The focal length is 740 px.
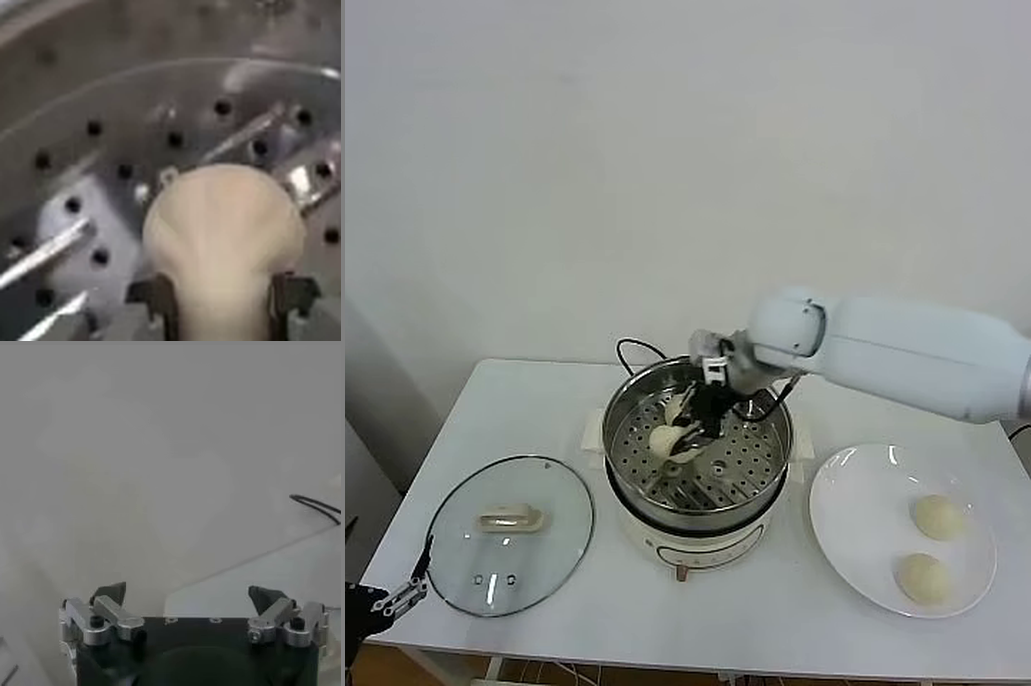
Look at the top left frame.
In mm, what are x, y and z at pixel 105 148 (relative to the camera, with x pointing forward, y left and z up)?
(286, 25, 9)

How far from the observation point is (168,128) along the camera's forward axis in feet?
0.95

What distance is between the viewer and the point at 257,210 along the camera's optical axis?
240mm

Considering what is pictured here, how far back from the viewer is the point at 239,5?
0.876 feet

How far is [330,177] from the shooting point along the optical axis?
28.7cm

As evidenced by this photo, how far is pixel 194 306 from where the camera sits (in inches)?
9.14

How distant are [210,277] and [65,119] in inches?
3.53

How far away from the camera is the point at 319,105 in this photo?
0.29 m

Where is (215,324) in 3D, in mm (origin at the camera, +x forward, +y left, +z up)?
(231, -14, -47)

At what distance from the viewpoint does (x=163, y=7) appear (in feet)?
0.87

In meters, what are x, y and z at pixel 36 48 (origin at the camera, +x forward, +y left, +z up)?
(0.254, 0.046, 0.043)

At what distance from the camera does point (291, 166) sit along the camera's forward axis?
0.946 feet

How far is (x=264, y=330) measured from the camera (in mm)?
231
